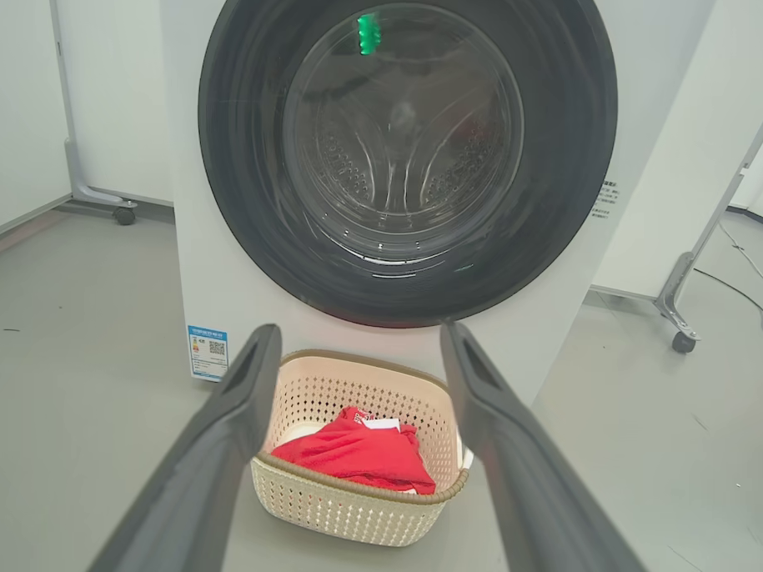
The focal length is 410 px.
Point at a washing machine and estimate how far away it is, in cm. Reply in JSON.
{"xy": [417, 112], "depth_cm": 50.3}
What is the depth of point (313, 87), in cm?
49.0
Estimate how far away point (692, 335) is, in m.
1.055
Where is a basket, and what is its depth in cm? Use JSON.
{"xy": [332, 381], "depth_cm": 64.1}
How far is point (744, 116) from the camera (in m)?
0.909
